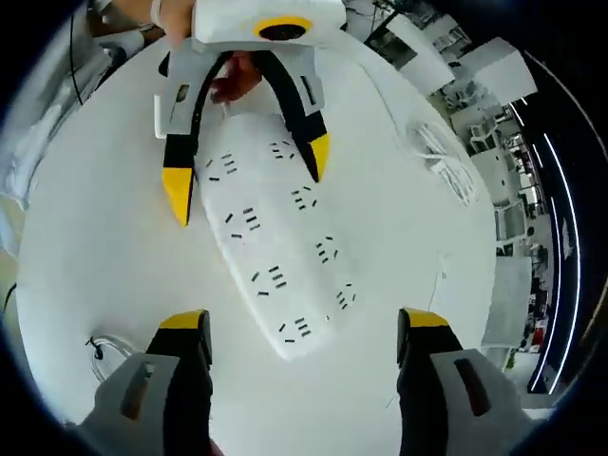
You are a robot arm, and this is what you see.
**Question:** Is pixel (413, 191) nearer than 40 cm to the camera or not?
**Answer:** yes

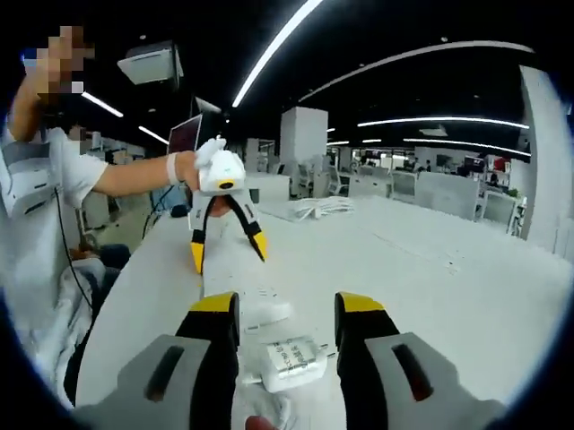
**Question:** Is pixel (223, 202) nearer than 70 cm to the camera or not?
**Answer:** yes

